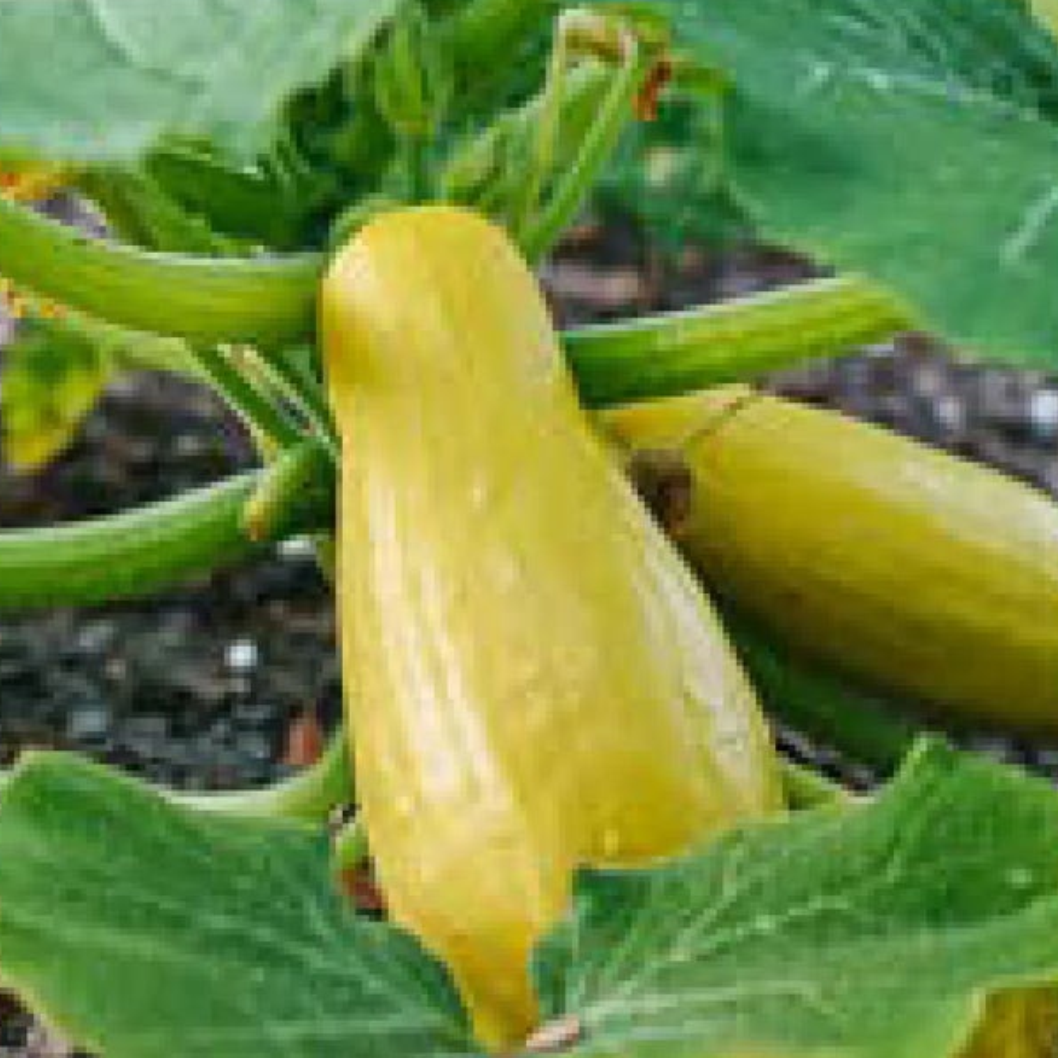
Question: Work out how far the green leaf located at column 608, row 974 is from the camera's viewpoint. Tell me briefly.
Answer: It's about 1.35m away.

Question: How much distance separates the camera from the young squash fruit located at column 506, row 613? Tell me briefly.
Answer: Its depth is about 1.44m.

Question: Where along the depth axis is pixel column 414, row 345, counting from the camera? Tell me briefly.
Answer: It's about 1.48m away.

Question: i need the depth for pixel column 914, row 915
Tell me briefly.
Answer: About 1.35m from the camera.

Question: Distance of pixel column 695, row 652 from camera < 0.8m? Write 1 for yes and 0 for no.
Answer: 0

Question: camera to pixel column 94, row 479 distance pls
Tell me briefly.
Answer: About 2.12m from the camera.

